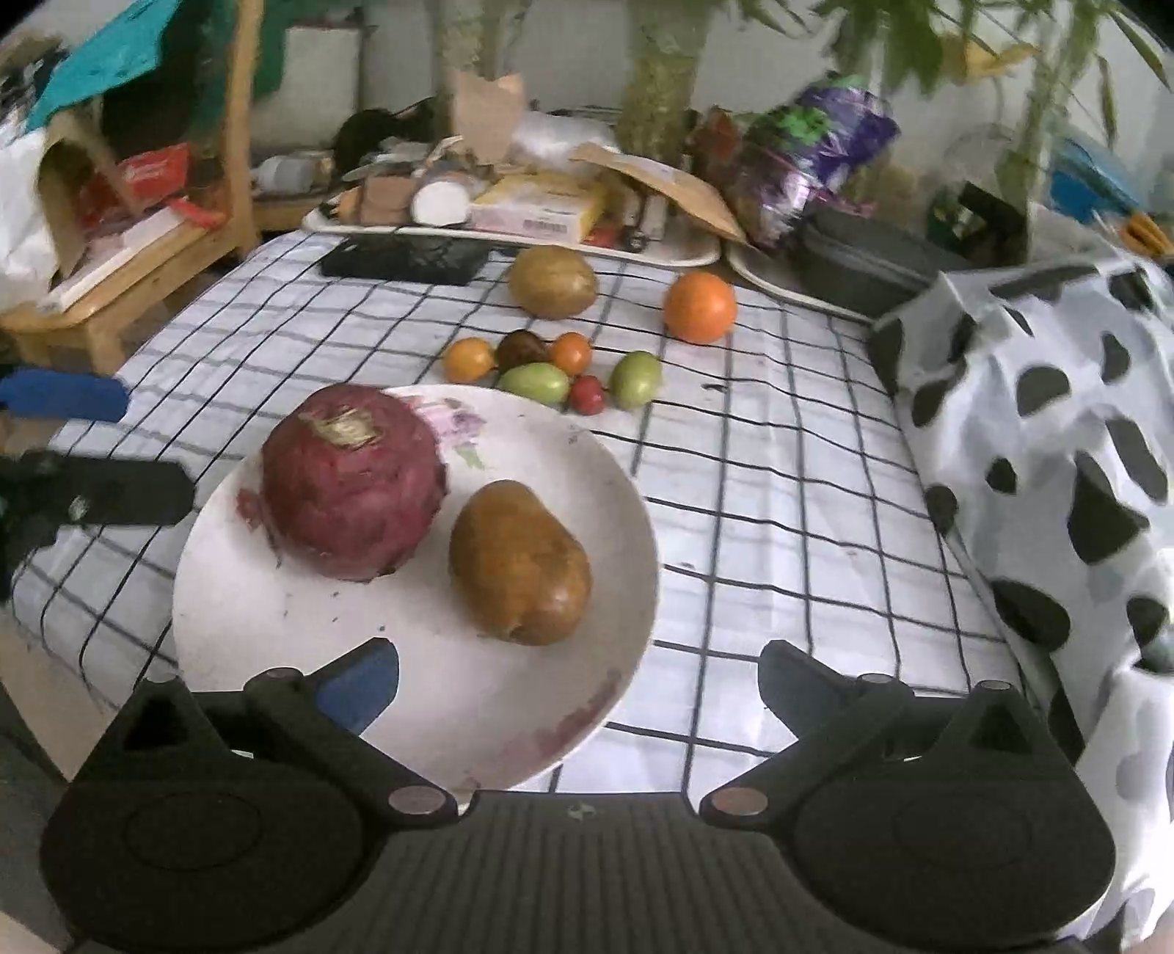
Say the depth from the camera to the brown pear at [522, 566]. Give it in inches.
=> Its depth is about 8 inches.
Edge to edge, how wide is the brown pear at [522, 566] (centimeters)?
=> 6 centimeters
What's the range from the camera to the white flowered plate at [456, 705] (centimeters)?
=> It's roughly 19 centimeters from the lens.
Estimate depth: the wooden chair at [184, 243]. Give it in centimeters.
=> About 61 centimeters from the camera.
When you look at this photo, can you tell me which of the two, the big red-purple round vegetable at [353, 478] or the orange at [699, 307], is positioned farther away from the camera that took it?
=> The orange, it's more distant.
